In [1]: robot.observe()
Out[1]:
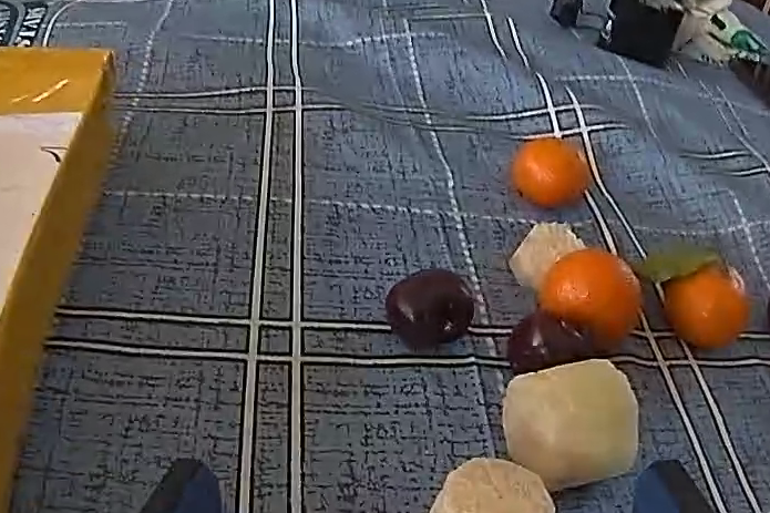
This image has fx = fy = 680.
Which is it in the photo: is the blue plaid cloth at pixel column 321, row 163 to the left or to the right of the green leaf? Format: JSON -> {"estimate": "left"}
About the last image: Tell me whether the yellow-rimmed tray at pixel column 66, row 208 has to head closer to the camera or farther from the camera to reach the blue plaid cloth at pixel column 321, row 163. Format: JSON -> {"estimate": "farther"}
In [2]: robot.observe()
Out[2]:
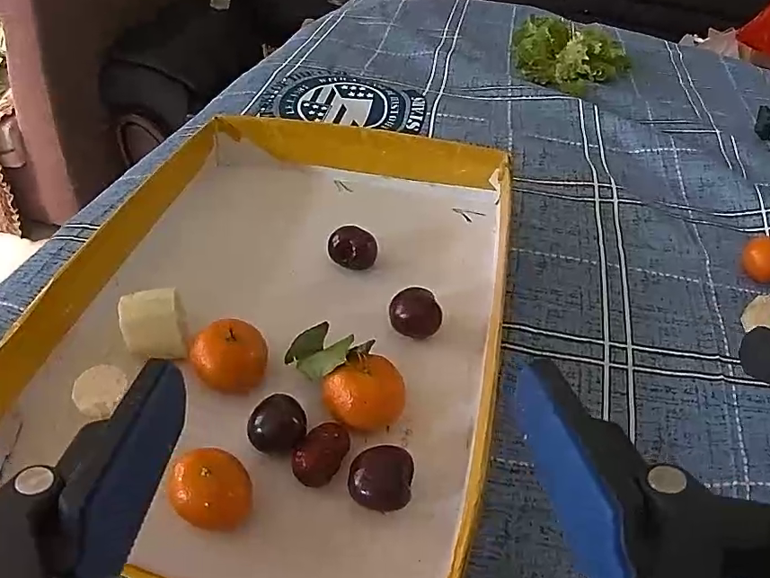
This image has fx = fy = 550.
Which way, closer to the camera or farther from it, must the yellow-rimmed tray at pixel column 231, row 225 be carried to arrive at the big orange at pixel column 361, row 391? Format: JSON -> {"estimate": "closer"}
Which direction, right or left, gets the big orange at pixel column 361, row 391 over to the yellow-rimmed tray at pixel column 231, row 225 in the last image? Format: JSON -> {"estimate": "left"}
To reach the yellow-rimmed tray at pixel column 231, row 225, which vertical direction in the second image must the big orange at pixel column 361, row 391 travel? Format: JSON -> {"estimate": "up"}
